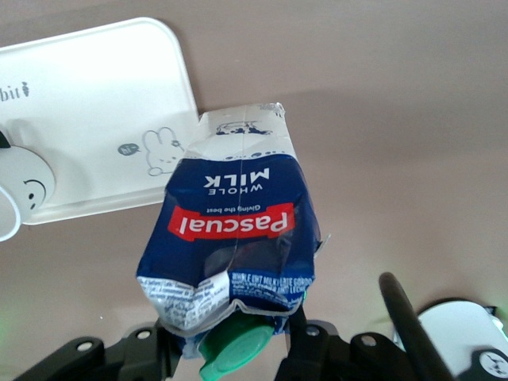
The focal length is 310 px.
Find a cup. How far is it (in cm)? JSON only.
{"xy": [21, 190], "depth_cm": 34.6}
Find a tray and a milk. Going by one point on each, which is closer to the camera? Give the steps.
Tray: pixel (95, 95), depth ≈ 36.2 cm
Milk: pixel (235, 214), depth ≈ 12.6 cm
Comparison: 12.6 < 36.2
Answer: milk
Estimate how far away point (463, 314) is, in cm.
53.4
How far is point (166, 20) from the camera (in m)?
0.331
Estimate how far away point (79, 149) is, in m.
0.394
